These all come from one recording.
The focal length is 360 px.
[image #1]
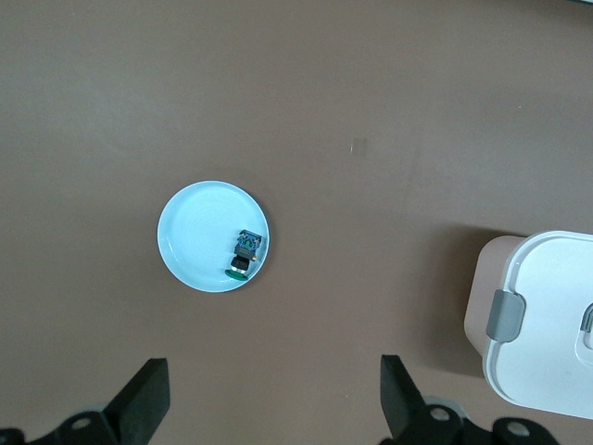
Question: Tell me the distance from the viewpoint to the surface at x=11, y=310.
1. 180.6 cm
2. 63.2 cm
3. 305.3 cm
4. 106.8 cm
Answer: 2. 63.2 cm

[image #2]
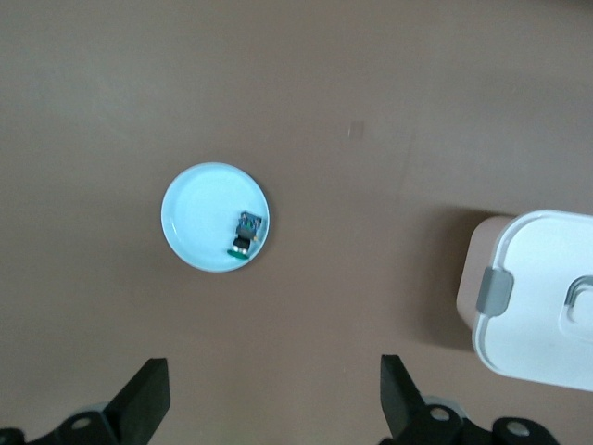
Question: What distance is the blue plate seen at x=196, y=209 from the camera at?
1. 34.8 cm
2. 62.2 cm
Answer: 2. 62.2 cm

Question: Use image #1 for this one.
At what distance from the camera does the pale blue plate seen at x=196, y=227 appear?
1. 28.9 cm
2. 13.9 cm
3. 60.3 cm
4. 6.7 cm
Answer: 3. 60.3 cm

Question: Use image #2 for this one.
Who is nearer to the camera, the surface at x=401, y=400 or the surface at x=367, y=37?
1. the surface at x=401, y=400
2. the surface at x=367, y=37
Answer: 1. the surface at x=401, y=400

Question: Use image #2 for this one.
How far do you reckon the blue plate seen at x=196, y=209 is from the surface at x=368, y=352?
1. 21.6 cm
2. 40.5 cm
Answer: 2. 40.5 cm

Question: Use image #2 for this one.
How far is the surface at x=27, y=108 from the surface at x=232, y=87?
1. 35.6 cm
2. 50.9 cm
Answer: 1. 35.6 cm

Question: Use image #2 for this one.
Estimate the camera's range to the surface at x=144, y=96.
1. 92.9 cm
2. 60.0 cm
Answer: 2. 60.0 cm

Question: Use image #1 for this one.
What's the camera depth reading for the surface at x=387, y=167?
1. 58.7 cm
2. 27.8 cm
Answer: 1. 58.7 cm

